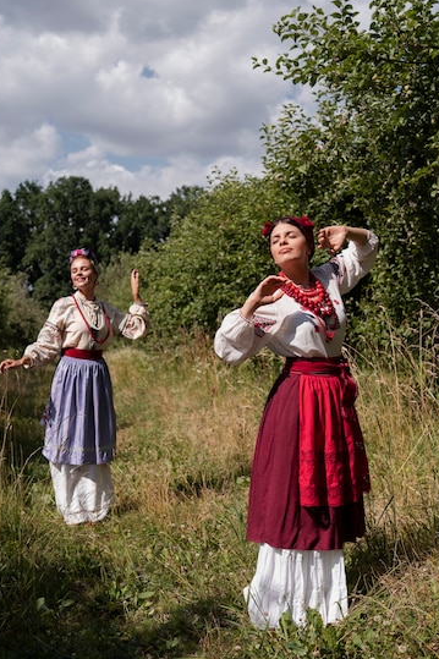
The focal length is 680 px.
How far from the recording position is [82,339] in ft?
15.9

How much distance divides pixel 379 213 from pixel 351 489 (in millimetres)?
3010

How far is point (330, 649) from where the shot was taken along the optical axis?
2.79 metres

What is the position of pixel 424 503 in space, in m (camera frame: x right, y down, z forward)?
(1.12, 0.95, 3.71)

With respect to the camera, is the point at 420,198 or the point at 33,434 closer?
the point at 420,198

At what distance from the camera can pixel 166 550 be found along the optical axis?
13.2 ft

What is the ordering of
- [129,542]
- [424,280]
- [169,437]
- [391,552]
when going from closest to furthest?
1. [391,552]
2. [129,542]
3. [424,280]
4. [169,437]

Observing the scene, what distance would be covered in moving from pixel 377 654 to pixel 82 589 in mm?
1684

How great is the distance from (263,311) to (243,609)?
4.74 feet

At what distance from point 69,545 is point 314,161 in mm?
3958

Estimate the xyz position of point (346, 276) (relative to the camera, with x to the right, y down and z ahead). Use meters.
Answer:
(0.60, -0.25, 3.20)

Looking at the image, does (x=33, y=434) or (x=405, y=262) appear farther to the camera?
(x=33, y=434)

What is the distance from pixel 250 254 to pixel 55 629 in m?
5.70

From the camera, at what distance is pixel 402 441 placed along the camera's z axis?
178 inches

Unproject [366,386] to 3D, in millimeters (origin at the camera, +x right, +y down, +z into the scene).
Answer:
(1188, 466, 5526)

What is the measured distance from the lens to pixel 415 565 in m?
3.23

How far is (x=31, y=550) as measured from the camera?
3639mm

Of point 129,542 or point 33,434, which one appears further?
point 33,434

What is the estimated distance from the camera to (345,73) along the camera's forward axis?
483cm

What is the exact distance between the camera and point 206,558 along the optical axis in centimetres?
391

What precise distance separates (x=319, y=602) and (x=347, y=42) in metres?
3.68

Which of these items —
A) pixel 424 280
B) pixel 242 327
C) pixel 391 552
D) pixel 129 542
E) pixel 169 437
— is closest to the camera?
pixel 242 327

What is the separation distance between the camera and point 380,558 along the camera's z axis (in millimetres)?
3511
